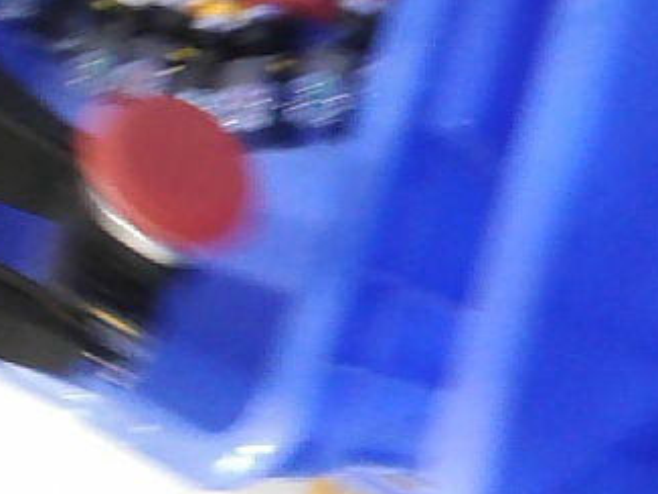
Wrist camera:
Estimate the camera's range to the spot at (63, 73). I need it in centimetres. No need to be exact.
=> 61 cm
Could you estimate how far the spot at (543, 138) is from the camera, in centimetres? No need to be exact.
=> 23 cm
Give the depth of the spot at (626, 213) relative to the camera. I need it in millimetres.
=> 238 mm
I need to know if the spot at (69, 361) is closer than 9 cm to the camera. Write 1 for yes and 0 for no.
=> 0
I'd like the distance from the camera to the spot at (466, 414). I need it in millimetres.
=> 220 mm
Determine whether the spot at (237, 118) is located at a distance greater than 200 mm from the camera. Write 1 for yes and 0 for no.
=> 1
